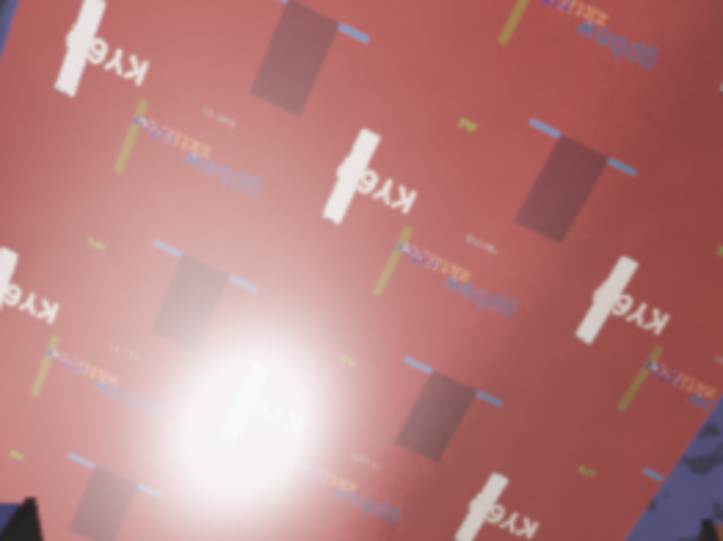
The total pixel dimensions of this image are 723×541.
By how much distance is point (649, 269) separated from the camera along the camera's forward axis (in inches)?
6.92

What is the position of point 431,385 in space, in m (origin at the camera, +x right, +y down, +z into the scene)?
(0.014, 0.023, 0.192)

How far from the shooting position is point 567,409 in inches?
7.44

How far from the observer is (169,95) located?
17.8 centimetres

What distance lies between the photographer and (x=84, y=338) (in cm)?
20.0

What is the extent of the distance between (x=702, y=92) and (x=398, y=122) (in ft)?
0.18

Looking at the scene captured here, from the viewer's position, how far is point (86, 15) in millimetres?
175

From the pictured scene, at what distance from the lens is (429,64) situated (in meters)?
0.17

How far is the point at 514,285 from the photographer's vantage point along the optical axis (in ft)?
0.59

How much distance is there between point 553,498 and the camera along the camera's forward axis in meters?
0.20

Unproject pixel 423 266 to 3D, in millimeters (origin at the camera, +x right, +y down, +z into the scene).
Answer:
(12, -1, 183)
